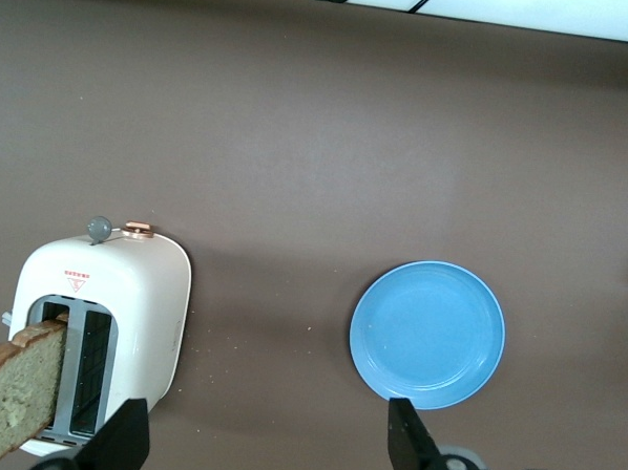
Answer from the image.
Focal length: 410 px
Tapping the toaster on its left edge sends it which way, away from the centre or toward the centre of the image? toward the centre
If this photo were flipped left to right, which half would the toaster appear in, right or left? right
